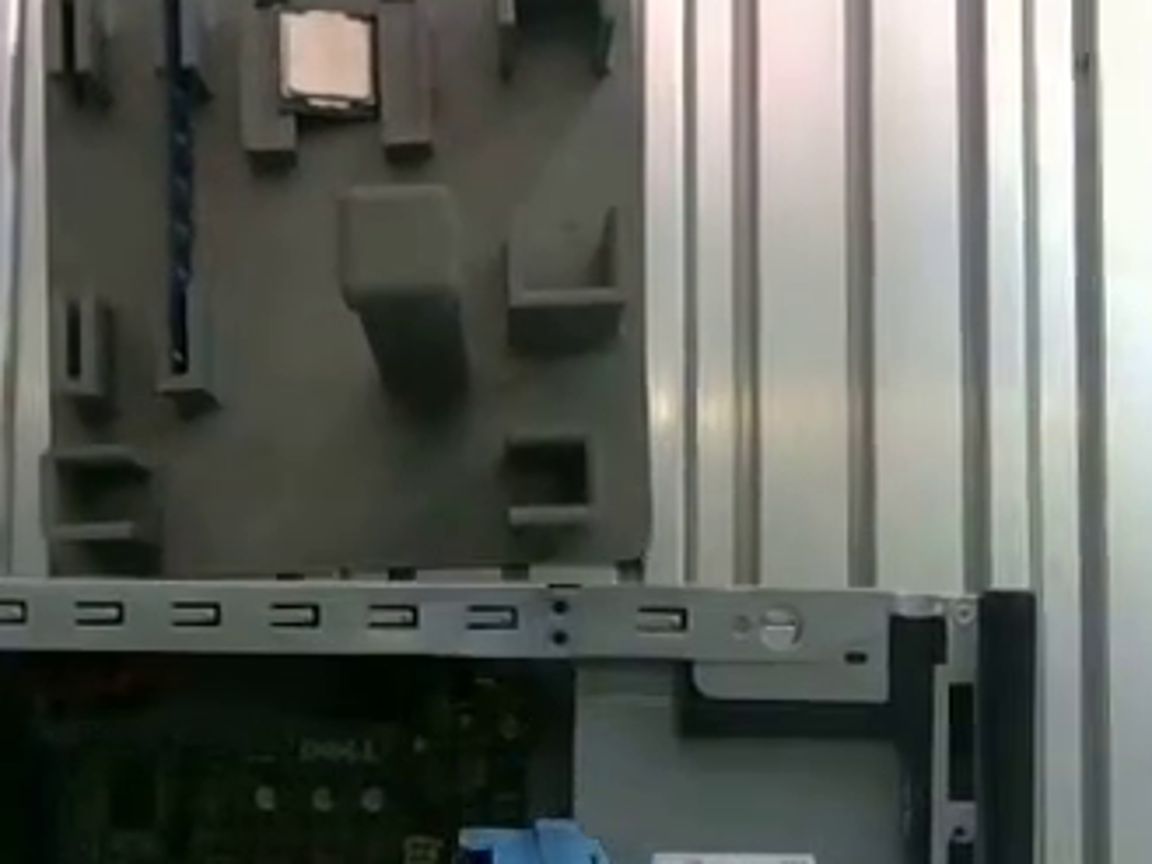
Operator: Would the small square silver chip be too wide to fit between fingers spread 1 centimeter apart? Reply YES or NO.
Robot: YES
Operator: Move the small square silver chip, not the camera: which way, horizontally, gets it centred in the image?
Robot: Right
